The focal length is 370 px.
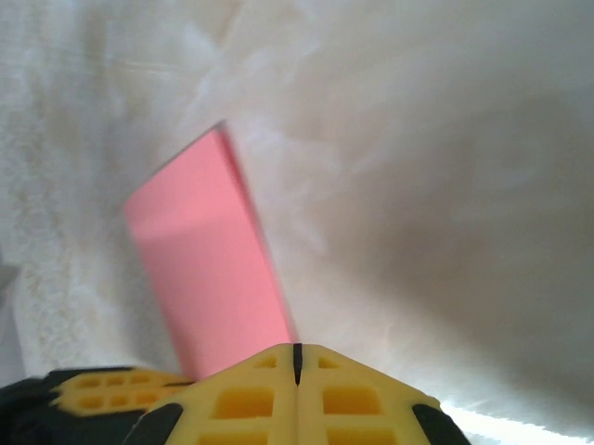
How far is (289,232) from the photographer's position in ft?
0.434

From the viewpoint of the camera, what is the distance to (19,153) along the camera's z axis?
0.386m

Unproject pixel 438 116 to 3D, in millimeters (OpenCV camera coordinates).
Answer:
(35, -28, 91)

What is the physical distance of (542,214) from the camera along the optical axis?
7.9 centimetres

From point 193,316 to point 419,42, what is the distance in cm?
15.7

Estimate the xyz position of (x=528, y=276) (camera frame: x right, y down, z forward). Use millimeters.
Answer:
(53, 12, 83)

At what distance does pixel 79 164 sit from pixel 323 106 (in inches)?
9.06

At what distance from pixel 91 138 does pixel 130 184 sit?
0.062 meters

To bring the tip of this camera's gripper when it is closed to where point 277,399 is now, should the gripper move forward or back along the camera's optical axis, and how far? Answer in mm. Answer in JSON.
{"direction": "back", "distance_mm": 28}

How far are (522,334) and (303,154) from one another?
0.080m

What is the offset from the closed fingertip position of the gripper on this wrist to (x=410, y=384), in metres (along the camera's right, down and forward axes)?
(0.033, 0.011, 0.014)

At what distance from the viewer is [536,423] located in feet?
0.281

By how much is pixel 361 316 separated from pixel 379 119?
60 mm

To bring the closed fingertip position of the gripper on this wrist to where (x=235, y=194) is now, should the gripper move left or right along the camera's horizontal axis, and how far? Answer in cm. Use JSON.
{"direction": "left", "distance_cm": 2.6}

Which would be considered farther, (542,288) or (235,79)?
(235,79)

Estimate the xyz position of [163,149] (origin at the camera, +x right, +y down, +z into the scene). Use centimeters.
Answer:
(-6.7, -3.9, 18.3)

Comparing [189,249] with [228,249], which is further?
[189,249]

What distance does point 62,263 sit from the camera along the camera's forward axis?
33.6cm

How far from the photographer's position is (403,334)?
107 mm

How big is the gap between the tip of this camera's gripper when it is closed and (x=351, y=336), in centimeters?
3.2

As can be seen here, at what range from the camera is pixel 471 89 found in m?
0.085

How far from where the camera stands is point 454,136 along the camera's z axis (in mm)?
89

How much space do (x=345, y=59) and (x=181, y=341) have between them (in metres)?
0.165

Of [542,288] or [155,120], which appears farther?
[155,120]

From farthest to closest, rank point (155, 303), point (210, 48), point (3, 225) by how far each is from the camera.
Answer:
point (3, 225) > point (155, 303) > point (210, 48)

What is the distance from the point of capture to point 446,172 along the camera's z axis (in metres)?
0.092

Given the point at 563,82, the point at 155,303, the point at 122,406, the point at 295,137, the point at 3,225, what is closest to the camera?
the point at 563,82
